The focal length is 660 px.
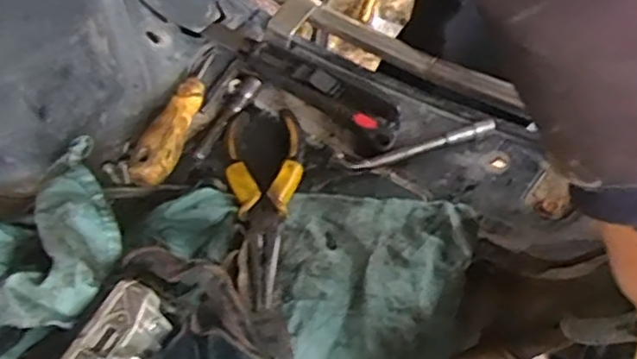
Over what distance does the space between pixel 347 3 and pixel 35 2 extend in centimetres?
71.3

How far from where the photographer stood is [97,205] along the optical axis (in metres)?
0.370

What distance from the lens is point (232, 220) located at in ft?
1.347

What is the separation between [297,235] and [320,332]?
0.230 feet

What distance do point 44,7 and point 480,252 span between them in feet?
1.007

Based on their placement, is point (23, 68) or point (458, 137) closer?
point (23, 68)

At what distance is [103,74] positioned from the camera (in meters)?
0.457

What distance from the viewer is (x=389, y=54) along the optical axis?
523mm

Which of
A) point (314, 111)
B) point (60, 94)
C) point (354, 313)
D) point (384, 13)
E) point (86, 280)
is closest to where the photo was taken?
point (86, 280)

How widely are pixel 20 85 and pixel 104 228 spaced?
11.7 centimetres

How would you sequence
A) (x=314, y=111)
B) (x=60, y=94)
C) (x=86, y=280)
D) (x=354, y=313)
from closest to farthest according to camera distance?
1. (x=86, y=280)
2. (x=354, y=313)
3. (x=60, y=94)
4. (x=314, y=111)

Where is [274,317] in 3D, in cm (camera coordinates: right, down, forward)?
(-2.5, 7.8, 36.9)

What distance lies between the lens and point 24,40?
0.400 m

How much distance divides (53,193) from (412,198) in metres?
0.217

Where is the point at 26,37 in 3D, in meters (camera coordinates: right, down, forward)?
(-0.179, -0.087, 0.401)

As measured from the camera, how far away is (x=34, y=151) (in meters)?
0.438

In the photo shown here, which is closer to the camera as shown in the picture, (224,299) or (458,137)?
(224,299)

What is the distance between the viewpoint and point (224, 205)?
41.7 cm

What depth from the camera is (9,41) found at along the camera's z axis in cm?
39.4

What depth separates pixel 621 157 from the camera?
0.197 metres

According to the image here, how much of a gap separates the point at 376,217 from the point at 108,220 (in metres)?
0.161

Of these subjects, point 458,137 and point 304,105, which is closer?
point 458,137

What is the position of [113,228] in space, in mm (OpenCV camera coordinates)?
(-115, 27, 369)
